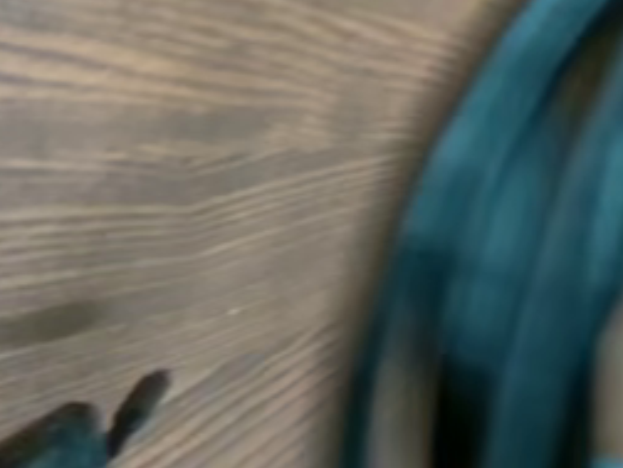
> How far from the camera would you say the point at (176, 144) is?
326 millimetres, roughly.
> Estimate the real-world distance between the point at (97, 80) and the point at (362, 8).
~190 millimetres
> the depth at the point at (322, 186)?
I'd say 416 millimetres.
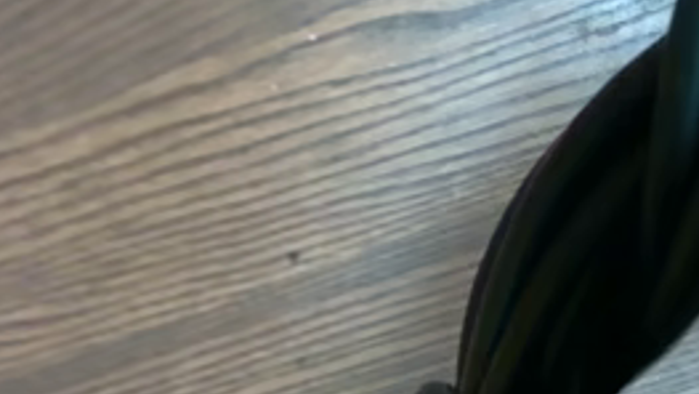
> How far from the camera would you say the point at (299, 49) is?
273 millimetres, roughly.
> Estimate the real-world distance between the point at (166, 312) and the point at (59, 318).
~35 millimetres
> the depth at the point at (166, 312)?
I'd say 292 millimetres.
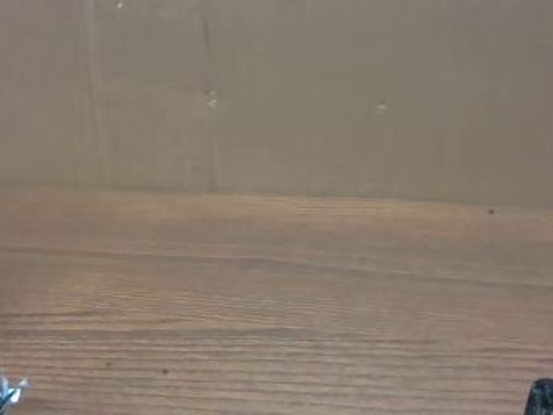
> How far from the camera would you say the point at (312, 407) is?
339 millimetres, roughly.
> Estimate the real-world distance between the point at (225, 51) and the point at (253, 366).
~361 millimetres
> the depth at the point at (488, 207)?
I'd say 603 millimetres.
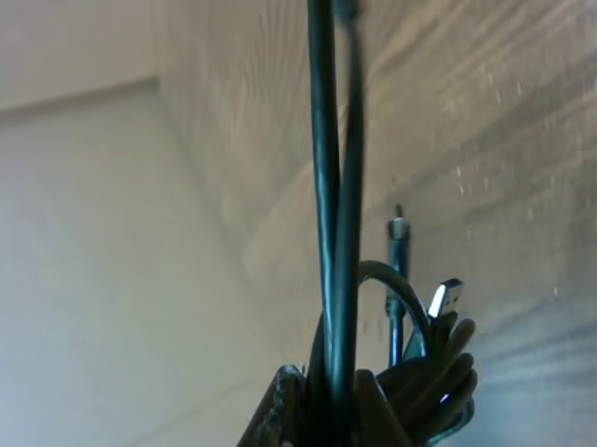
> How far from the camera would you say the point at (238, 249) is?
889 millimetres, roughly.
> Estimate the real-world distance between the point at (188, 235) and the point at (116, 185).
~164 millimetres
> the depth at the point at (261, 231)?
I'd say 686 millimetres.
